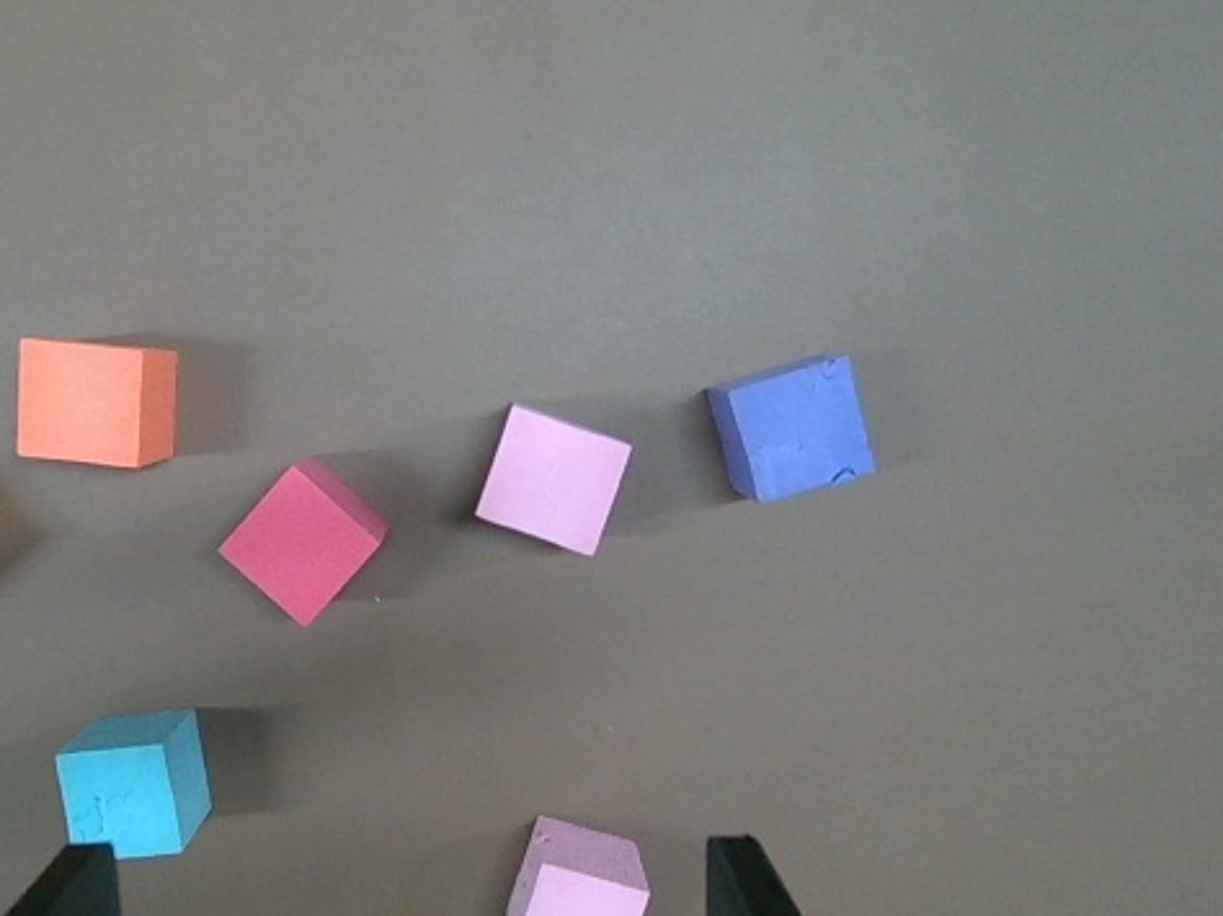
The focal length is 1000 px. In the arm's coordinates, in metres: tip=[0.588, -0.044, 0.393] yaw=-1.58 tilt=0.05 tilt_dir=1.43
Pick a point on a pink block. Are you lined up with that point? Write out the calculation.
Pink block: at (581, 888)
Going straight down, the gripper lands at: (486, 515)
Gap right in the image: about 0.049 m
Gap up in the image: about -0.190 m
Image right, in the arm's axes = (cos(yaw), sin(yaw)) = (cos(-1.58), sin(-1.58)) = (-0.009, -1.000)
Image up, in the arm's axes = (-sin(yaw), cos(yaw)) = (1.000, -0.009)
Move = gap right * image right + gap up * image up = 0.049 * (-0.009, -1.000) + (-0.190) * (1.000, -0.009) = (-0.190, -0.047) m
Goal = tip + move = (0.588, -0.044) + (-0.190, -0.047) = (0.398, -0.091) m
Distance to move = sqrt((-0.190)^2 + (-0.047)^2) = 0.196 m
Lined up (within 0.02 m)? 0.196 >= 0.02, so no
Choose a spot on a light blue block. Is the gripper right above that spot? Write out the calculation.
Light blue block: at (793, 419)
Going straight down, the gripper lands at: (486, 515)
Gap right in the image: about 0.153 m
Gap up in the image: about 0.054 m
Image right, in the arm's axes = (cos(yaw), sin(yaw)) = (cos(-1.58), sin(-1.58)) = (-0.009, -1.000)
Image up, in the arm's axes = (-sin(yaw), cos(yaw)) = (1.000, -0.009)
Move = gap right * image right + gap up * image up = 0.153 * (-0.009, -1.000) + 0.054 * (1.000, -0.009) = (0.053, -0.153) m
Goal = tip + move = (0.588, -0.044) + (0.053, -0.153) = (0.641, -0.197) m
Distance to move = sqrt(0.053^2 + (-0.153)^2) = 0.162 m
Lined up (within 0.02 m)? 0.162 >= 0.02, so no
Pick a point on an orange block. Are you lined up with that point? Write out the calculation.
Orange block: at (94, 403)
Going straight down, the gripper lands at: (486, 515)
Gap right in the image: about -0.194 m
Gap up in the image: about 0.066 m
Image right, in the arm's axes = (cos(yaw), sin(yaw)) = (cos(-1.58), sin(-1.58)) = (-0.009, -1.000)
Image up, in the arm's axes = (-sin(yaw), cos(yaw)) = (1.000, -0.009)
Move = gap right * image right + gap up * image up = -0.194 * (-0.009, -1.000) + 0.066 * (1.000, -0.009) = (0.068, 0.193) m
Goal = tip + move = (0.588, -0.044) + (0.068, 0.193) = (0.656, 0.149) m
Distance to move = sqrt(0.068^2 + 0.193^2) = 0.205 m
Lined up (within 0.02 m)? 0.205 >= 0.02, so no
